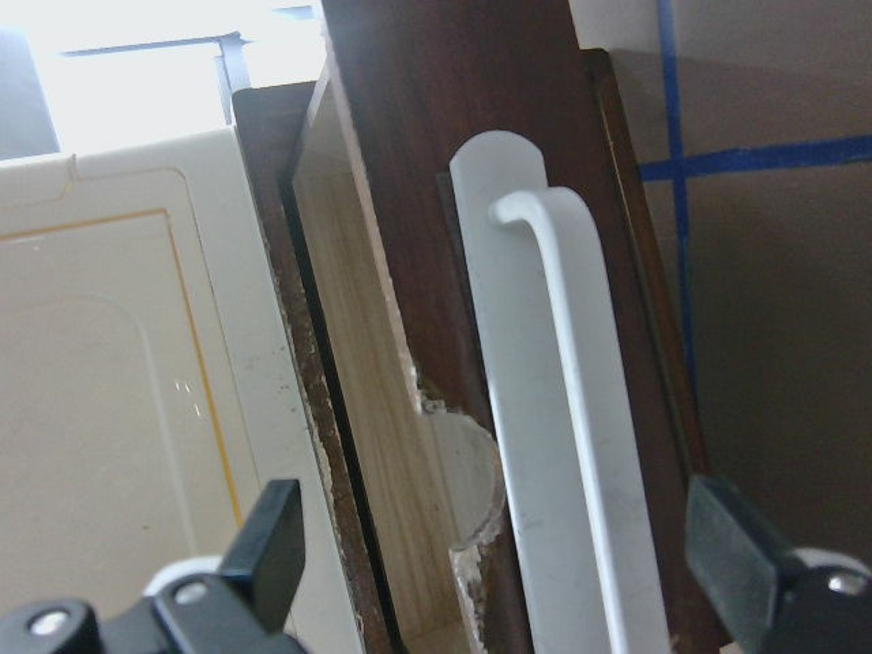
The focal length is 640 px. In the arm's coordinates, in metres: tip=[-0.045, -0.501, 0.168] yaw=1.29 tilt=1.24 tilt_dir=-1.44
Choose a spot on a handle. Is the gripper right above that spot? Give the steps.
Handle: at (557, 408)
Spot straight below the gripper: (493, 479)
Error right in the image ≈ 0.002 m
Error up in the image ≈ 0.021 m
Image right, in the arm's axes = (cos(yaw), sin(yaw)) = (cos(1.29), sin(1.29)) = (0.277, 0.961)
Image up, in the arm's axes = (-sin(yaw), cos(yaw)) = (-0.961, 0.277)
Move = error right · image right + error up · image up = 0.002 · (0.277, 0.961) + 0.021 · (-0.961, 0.277) = (-0.020, 0.008) m
New position = tip + move = (-0.045, -0.501) + (-0.020, 0.008) = (-0.065, -0.493) m
Distance to move = √((-0.020)² + 0.008²) = 0.022 m
Lined up (within 0.02 m)? 0.022 ≥ 0.02, so no
